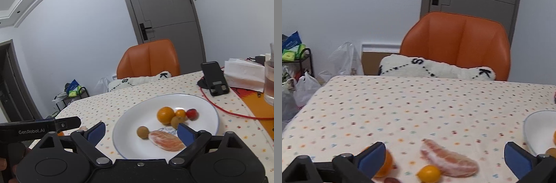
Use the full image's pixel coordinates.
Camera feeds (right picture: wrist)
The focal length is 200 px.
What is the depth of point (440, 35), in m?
0.849
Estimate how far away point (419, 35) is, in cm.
83.1
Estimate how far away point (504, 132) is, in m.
0.356
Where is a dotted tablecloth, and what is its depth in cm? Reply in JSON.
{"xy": [421, 105], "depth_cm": 40.5}
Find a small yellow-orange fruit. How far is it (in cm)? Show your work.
Pixel: (428, 174)
Edges: (422, 167), (437, 182)
Apparent size = √((437 - 422)² + (182 - 167)²) = 21 px
Actual size ≈ 2.5 cm
Depth = focal length · actual size / apparent size = 200 · 2.5 / 21 = 23.8 cm
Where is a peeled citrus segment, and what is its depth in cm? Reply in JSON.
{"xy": [450, 162], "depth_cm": 24.9}
